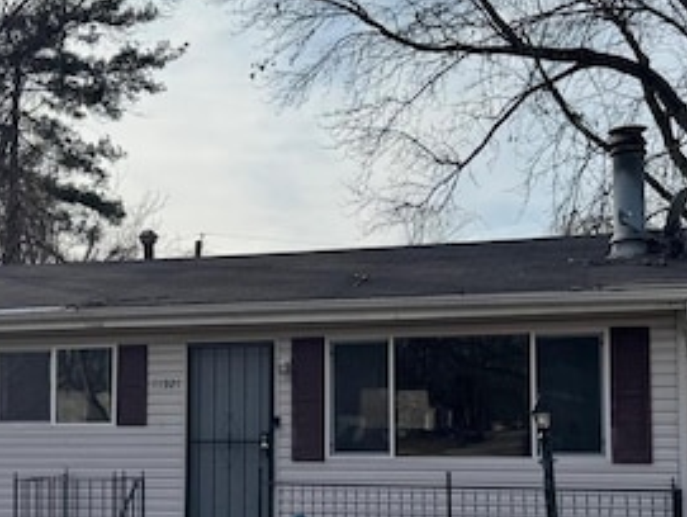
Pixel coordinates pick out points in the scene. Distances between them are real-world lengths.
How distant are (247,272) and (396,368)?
300cm

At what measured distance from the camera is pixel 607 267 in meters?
9.79

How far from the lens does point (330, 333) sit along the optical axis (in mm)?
9635

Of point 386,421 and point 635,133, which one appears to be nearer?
point 386,421

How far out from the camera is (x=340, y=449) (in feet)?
31.2

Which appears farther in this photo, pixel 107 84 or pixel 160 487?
pixel 107 84

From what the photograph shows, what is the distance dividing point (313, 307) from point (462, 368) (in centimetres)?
148

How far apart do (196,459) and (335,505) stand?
153 cm

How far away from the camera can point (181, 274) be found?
39.6 feet

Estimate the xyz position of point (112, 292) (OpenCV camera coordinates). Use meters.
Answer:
(-2.56, 0.38, 10.97)

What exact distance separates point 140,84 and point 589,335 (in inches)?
712

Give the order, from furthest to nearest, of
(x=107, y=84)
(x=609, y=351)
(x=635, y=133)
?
1. (x=107, y=84)
2. (x=635, y=133)
3. (x=609, y=351)

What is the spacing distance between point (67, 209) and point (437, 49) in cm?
1193

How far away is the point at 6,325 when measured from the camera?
10.00 metres

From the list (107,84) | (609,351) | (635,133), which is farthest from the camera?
(107,84)

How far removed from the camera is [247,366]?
9895 mm

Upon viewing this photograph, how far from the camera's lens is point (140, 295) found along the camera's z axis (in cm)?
1059

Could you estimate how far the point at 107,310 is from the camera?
32.2ft

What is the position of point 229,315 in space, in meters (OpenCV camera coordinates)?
(-1.10, 0.55, 9.53)

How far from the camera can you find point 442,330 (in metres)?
9.37

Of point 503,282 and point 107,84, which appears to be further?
point 107,84

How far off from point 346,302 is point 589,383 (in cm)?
227

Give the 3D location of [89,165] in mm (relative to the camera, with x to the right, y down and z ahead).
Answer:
(-6249, -2259, 24566)
